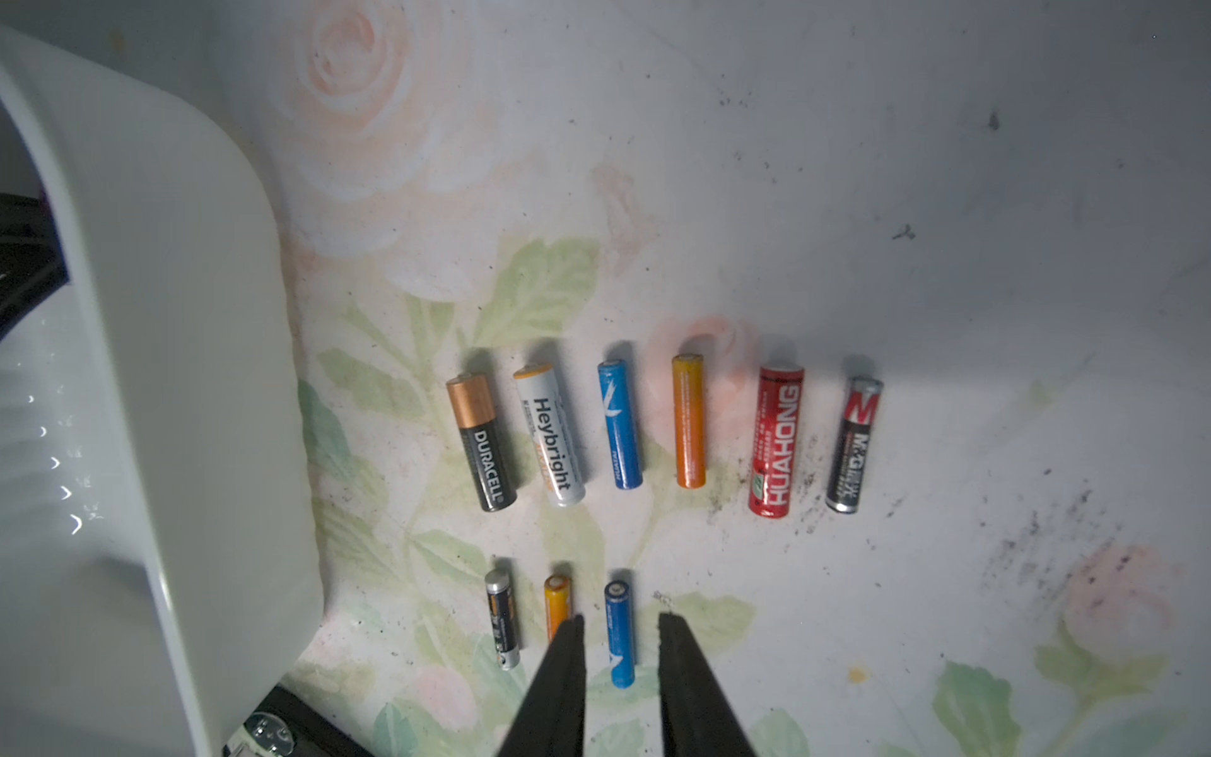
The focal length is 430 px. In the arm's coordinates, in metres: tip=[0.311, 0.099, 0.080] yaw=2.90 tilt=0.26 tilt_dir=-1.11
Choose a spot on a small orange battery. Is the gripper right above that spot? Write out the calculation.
Small orange battery: at (687, 364)
Where the gripper would land: (640, 489)
Error right in the image ~ 0.015 m
Error up in the image ~ 0.045 m
Image right, in the arm's axes = (cos(yaw), sin(yaw)) = (cos(2.90), sin(2.90)) = (-0.971, 0.239)
Image up, in the arm's axes = (-sin(yaw), cos(yaw)) = (-0.239, -0.971)
Move = error right * image right + error up * image up = 0.015 * (-0.971, 0.239) + 0.045 * (-0.239, -0.971) = (-0.025, -0.040) m
New position = tip + move = (0.311, 0.099) + (-0.025, -0.040) = (0.286, 0.059) m
Distance to move = sqrt((-0.025)**2 + (-0.040)**2) = 0.047 m
Lined up (within 0.02 m)? 0.047 >= 0.02, so no
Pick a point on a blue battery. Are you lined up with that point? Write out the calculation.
Blue battery: at (612, 371)
Where the gripper would land: (640, 489)
Error right in the image ~ -0.010 m
Error up in the image ~ 0.041 m
Image right, in the arm's axes = (cos(yaw), sin(yaw)) = (cos(2.90), sin(2.90)) = (-0.971, 0.239)
Image up, in the arm's axes = (-sin(yaw), cos(yaw)) = (-0.239, -0.971)
Move = error right * image right + error up * image up = -0.010 * (-0.971, 0.239) + 0.041 * (-0.239, -0.971) = (0.000, -0.042) m
New position = tip + move = (0.311, 0.099) + (0.000, -0.042) = (0.311, 0.057) m
Distance to move = sqrt(0.000**2 + (-0.042)**2) = 0.042 m
Lined up (within 0.02 m)? 0.042 >= 0.02, so no
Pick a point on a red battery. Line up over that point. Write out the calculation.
Red battery: at (779, 392)
Where the gripper would land: (640, 489)
Error right in the image ~ 0.043 m
Error up in the image ~ 0.037 m
Image right, in the arm's axes = (cos(yaw), sin(yaw)) = (cos(2.90), sin(2.90)) = (-0.971, 0.239)
Image up, in the arm's axes = (-sin(yaw), cos(yaw)) = (-0.239, -0.971)
Move = error right * image right + error up * image up = 0.043 * (-0.971, 0.239) + 0.037 * (-0.239, -0.971) = (-0.051, -0.026) m
New position = tip + move = (0.311, 0.099) + (-0.051, -0.026) = (0.260, 0.073) m
Distance to move = sqrt((-0.051)**2 + (-0.026)**2) = 0.057 m
Lined up before the move (within 0.02 m)? 0.057 >= 0.02, so no
